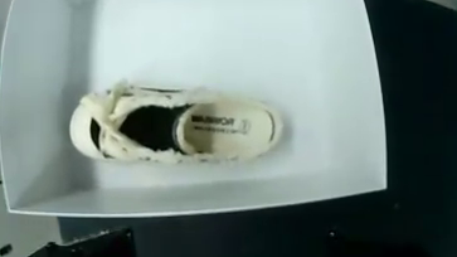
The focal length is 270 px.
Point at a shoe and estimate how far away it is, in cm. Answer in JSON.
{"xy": [125, 124], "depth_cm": 28.2}
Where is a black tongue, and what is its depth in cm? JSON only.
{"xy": [150, 126], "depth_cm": 28.4}
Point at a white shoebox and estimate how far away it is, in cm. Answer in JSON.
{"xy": [242, 4], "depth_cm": 33.8}
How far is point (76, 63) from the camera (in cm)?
33.4
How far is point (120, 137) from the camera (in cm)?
25.7
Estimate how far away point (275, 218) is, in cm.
34.6
